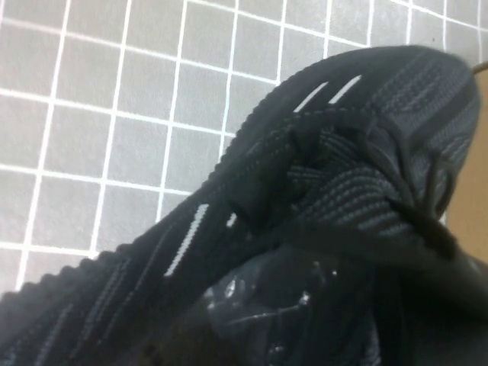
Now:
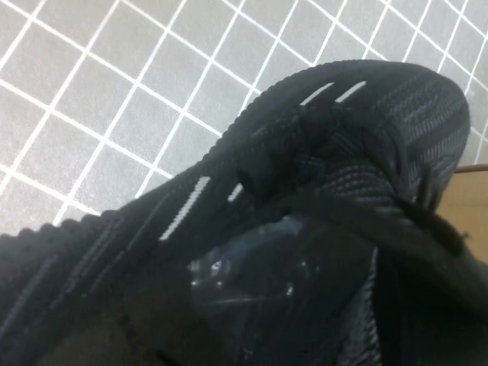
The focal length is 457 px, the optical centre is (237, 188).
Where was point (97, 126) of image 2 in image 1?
[91, 170]
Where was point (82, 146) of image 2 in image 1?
[85, 195]
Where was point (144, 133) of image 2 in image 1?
[140, 160]
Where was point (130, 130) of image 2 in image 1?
[125, 162]
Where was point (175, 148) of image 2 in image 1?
[176, 162]
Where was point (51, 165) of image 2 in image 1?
[62, 226]
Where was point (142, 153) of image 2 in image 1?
[145, 180]
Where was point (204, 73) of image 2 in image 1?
[177, 76]
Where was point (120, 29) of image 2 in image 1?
[76, 64]
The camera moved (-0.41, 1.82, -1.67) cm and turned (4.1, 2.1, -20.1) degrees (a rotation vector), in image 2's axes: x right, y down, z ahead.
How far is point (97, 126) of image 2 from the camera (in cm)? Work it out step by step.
Same point in image 1: (91, 170)
Lens distortion: small
Without the rotation = (91, 170) rotated by (-4.1, -2.1, 20.1) degrees = (83, 150)
Shift in y = 150 - 126 = 24 px
Pixels from centre = 150 - 188 = -38 px
Depth = (focal length · move down - pixels from centre · move ahead) / shift = (457 · 1.82 - (-38) · (-1.67)) / 24 = (831.74 - 63.46) / 24 = 768.28 / 24 = 32.0 cm
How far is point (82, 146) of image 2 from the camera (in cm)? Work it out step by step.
Same point in image 1: (85, 195)
Lens distortion: small
Without the rotation = (85, 195) rotated by (-4.1, -2.1, 20.1) degrees = (68, 171)
Shift in y = 171 - 146 = 25 px
Pixels from centre = 171 - 188 = -17 px
Depth = (focal length · move down - pixels from centre · move ahead) / shift = (457 · 1.82 - (-17) · (-1.67)) / 25 = (831.74 - 28.39) / 25 = 803.35 / 25 = 32.1 cm
